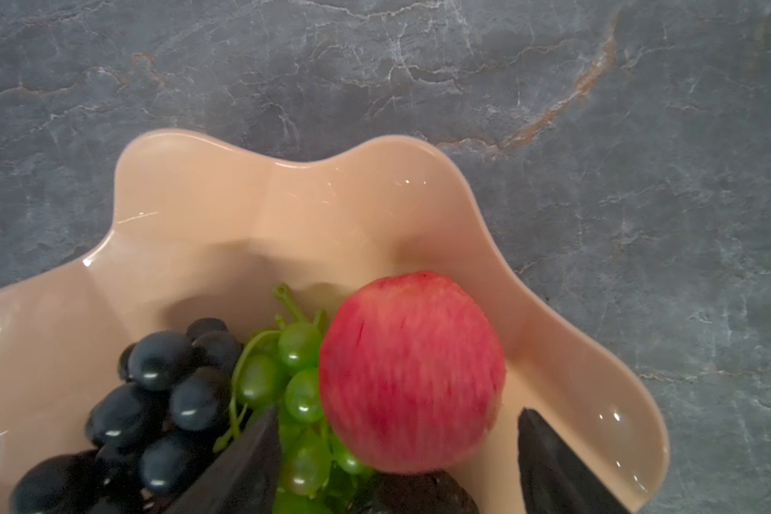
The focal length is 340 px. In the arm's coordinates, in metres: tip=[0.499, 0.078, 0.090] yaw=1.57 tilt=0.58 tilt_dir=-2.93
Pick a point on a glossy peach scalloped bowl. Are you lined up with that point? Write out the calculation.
Glossy peach scalloped bowl: pixel (229, 220)
Where the gripper would land: (392, 430)
Error right in the image ≈ -0.074 m
Error up in the image ≈ 0.062 m
Image right, in the arm's axes = (cos(yaw), sin(yaw)) = (cos(1.57), sin(1.57)) = (0.001, 1.000)
Image up, in the arm's axes = (-sin(yaw), cos(yaw)) = (-1.000, 0.001)
Move = error right · image right + error up · image up = -0.074 · (0.001, 1.000) + 0.062 · (-1.000, 0.001) = (-0.062, -0.074) m
Target = tip + move = (0.499, 0.078) + (-0.062, -0.074) = (0.437, 0.004) m
Length of the move = √((-0.062)² + (-0.074)²) = 0.097 m
Lined up (within 0.02 m)? 0.097 ≥ 0.02, so no
